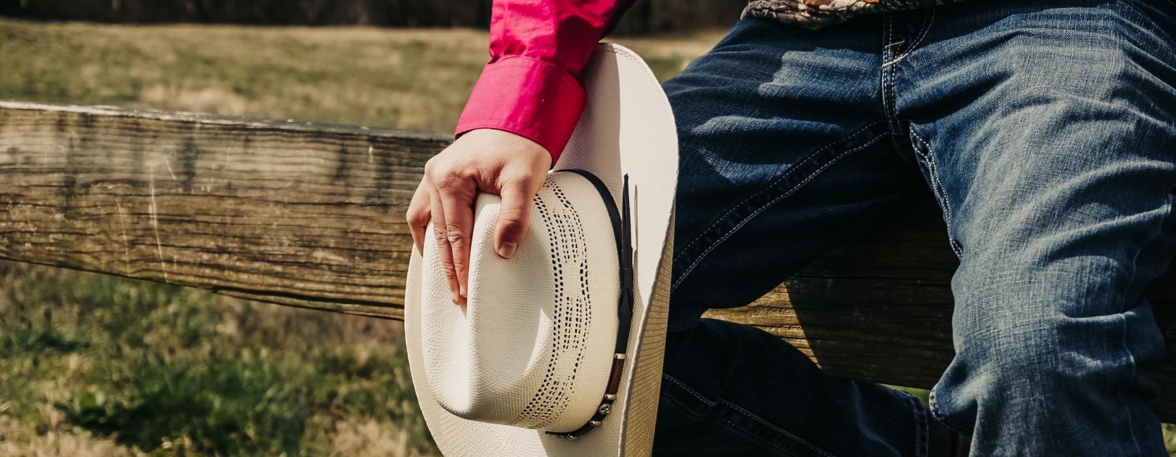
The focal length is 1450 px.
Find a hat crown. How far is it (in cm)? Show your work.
Location: (527, 314)
Opposite edges: (482, 420), (583, 177)
Apparent size = √((583 − 482)² + (420 − 177)²) = 263 px
Physical size ≈ 19.0 cm
Depth = focal length × physical size / apparent size = 1450 × 19.0 / 263 = 104.8 cm
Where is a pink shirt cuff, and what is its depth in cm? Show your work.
Location: (526, 102)
Opposite edges: (470, 95), (582, 110)
Apparent size = √((582 − 470)² + (110 − 95)²) = 113 px
Physical size ≈ 8.5 cm
Depth = focal length × physical size / apparent size = 1450 × 8.5 / 113 = 109.1 cm
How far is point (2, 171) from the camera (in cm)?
147.3
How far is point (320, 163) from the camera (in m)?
1.365
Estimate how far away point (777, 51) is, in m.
1.159
